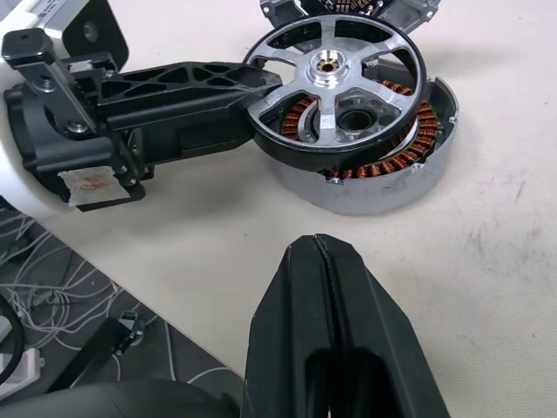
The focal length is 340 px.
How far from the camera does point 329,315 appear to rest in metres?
0.065

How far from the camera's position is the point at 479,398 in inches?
4.57

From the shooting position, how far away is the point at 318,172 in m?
0.150

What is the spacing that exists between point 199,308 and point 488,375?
11.8cm

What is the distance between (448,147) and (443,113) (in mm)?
19

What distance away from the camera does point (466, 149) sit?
0.577 feet

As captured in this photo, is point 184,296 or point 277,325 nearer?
point 277,325

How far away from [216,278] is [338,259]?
10.2 cm

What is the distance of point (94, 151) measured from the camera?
4.70 inches

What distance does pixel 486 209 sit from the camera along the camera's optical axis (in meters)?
0.155

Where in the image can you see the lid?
[348,10]

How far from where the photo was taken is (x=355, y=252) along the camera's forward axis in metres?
0.079

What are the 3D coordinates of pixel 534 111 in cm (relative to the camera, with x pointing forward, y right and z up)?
(17.9, 13.8, 5.2)

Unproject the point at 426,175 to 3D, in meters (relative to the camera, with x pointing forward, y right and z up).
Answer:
(0.154, 0.069, 0.015)

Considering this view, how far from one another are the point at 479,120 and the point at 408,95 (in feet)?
0.201

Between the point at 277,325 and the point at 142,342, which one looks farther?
the point at 142,342

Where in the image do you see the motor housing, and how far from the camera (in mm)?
[383,170], 147 mm

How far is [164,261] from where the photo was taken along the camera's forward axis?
179 millimetres

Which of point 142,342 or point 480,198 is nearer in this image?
point 480,198

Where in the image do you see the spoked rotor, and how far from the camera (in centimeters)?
[335,83], 14.3 centimeters
